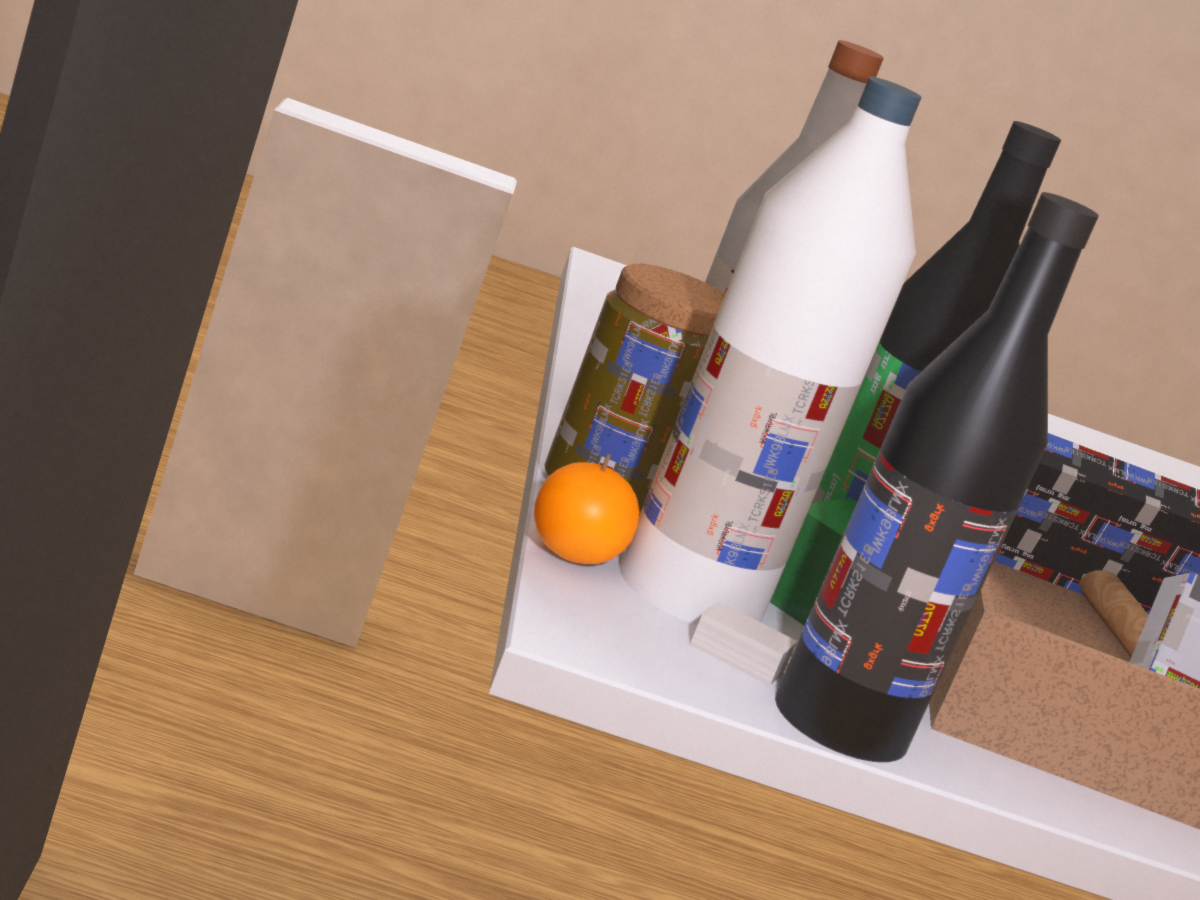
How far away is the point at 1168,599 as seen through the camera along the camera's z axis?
3.993ft

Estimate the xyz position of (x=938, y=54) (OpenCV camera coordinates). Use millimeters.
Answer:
(709, -829, 4453)

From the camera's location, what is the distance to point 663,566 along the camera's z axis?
118.7 centimetres

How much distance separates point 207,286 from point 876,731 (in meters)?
0.930

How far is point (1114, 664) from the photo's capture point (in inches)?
45.16

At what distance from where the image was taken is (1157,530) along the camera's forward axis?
4.612ft

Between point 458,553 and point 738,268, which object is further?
point 458,553

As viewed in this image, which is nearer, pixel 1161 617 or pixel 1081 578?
pixel 1161 617

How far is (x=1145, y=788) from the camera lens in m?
1.168

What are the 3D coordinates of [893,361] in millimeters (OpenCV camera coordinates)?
(175, -53, 1268)

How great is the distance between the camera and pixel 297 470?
2.617 m

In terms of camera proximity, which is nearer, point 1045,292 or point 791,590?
point 1045,292

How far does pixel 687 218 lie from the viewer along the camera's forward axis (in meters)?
4.563

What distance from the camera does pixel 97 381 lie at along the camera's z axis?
1403 mm

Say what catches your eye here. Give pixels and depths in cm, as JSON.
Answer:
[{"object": "bottle", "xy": [935, 511], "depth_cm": 105.6}]

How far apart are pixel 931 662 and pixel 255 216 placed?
1578mm

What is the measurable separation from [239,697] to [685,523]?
1.418 meters

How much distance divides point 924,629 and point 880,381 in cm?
23.7
